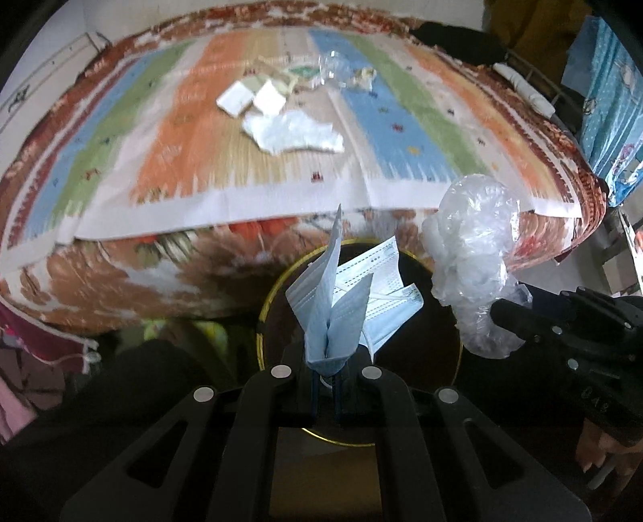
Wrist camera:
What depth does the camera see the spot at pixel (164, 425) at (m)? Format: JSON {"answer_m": 0.049}
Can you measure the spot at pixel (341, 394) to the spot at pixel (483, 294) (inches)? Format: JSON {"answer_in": 4.0}
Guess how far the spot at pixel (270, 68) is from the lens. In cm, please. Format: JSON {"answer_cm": 30.3}
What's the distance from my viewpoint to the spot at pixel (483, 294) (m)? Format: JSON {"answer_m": 0.120}
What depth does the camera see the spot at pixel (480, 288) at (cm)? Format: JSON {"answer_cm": 11.8}
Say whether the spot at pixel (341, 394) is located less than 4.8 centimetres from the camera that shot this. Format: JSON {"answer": false}
